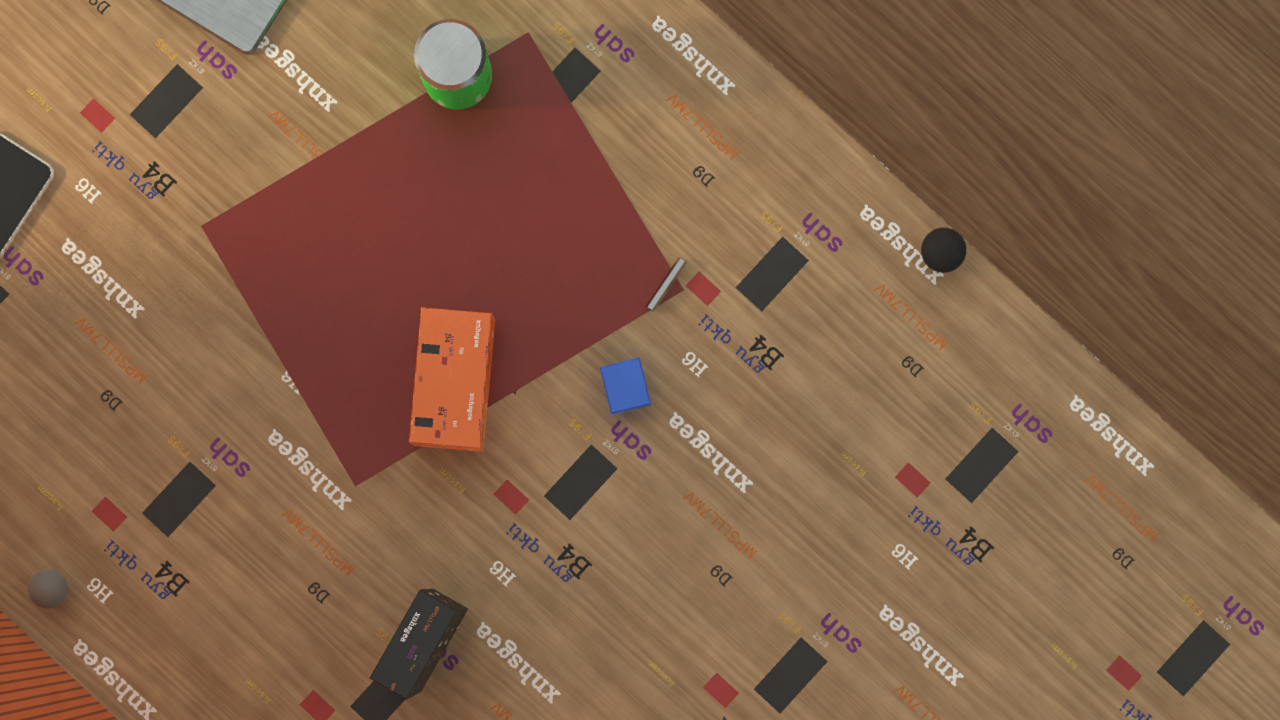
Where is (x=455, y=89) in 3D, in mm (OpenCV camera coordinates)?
(-168, -247, 2770)

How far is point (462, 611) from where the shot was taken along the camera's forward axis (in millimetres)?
2771

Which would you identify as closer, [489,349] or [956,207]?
[489,349]

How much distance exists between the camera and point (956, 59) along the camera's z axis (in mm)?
3601

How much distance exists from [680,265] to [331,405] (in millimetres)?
355

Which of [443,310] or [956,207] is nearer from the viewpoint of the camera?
[443,310]

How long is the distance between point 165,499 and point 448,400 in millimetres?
295

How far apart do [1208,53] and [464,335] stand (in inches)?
47.62

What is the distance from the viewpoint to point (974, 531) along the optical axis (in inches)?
112.63

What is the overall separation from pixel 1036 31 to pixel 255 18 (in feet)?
3.630

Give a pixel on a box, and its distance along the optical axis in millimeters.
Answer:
(452, 379), 2796 millimeters

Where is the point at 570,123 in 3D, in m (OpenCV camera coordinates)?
(-0.066, -0.225, 2.887)

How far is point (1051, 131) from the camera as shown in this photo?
359.5 cm

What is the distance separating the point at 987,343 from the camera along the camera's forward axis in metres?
2.873

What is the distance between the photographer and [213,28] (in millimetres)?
2882

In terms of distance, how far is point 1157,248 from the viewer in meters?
3.586

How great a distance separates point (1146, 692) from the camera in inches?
112.21
